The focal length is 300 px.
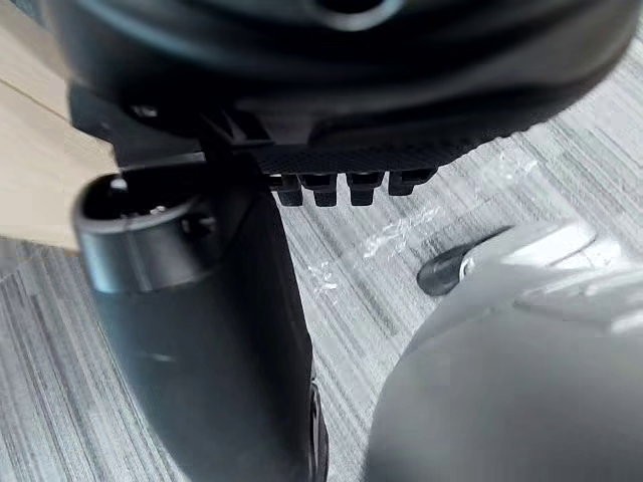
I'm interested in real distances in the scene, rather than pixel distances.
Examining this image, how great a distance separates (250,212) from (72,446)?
0.897 m

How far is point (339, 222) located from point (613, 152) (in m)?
0.501

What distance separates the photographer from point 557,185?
21.11 inches

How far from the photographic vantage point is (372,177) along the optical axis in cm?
11.2

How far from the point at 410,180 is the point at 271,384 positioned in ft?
0.264

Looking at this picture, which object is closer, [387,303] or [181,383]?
[181,383]

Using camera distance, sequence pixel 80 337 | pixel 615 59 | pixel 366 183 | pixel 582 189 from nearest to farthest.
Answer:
1. pixel 615 59
2. pixel 366 183
3. pixel 582 189
4. pixel 80 337

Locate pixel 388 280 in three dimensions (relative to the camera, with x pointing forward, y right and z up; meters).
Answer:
(0.565, 0.112, -0.066)

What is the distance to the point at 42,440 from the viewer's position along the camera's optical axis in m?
0.651

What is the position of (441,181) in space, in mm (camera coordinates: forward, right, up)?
(575, 215, 122)

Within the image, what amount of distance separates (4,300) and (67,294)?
20.5 centimetres

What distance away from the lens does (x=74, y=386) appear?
657mm

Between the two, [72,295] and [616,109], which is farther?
[72,295]

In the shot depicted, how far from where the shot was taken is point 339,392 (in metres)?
0.551

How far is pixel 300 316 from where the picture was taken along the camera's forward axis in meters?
0.083

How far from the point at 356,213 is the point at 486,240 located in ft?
0.791

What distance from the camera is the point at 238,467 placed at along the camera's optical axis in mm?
64

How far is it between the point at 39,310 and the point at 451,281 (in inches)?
36.31

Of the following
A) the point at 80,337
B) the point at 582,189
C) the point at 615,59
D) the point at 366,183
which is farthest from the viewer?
the point at 80,337

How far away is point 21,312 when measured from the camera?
719 mm

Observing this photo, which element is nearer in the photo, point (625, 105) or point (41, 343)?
point (625, 105)

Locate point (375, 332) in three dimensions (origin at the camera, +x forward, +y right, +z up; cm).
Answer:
(55.4, 8.6, -16.0)

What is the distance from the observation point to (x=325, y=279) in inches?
23.17
